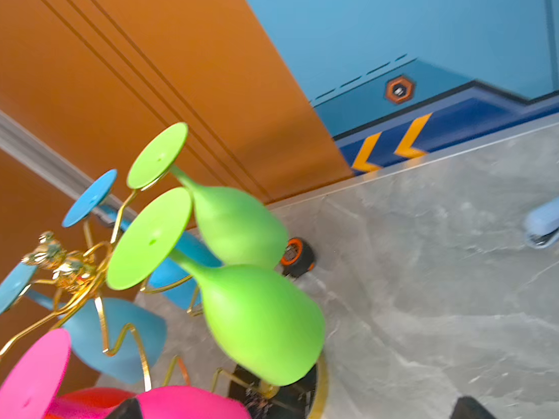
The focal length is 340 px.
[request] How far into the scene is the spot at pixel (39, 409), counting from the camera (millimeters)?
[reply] 190
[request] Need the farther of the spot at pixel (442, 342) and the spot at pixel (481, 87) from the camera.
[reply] spot at pixel (481, 87)
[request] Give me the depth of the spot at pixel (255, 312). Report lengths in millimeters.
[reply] 266
